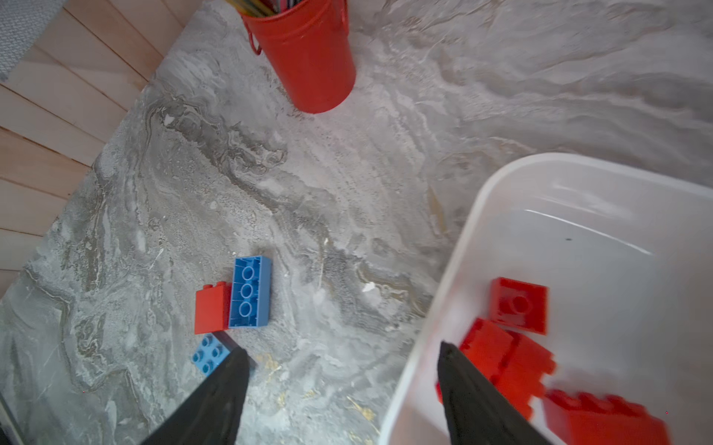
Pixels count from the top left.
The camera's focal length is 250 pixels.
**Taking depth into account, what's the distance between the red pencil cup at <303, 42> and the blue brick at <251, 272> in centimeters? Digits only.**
21.6

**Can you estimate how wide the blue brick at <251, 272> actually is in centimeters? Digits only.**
3.8

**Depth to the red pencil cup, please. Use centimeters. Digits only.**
23.1

